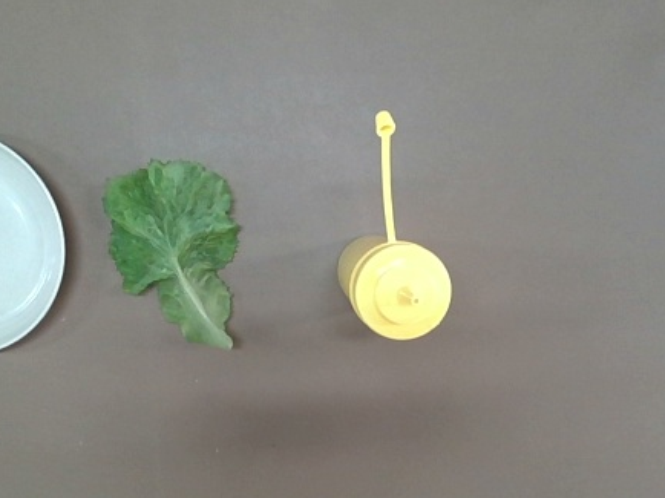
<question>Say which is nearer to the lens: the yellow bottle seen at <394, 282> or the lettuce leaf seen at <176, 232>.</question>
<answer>yellow bottle</answer>
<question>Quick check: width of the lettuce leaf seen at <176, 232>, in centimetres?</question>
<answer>11.1</answer>
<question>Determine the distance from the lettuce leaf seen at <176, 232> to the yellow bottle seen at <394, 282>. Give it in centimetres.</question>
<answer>23.0</answer>
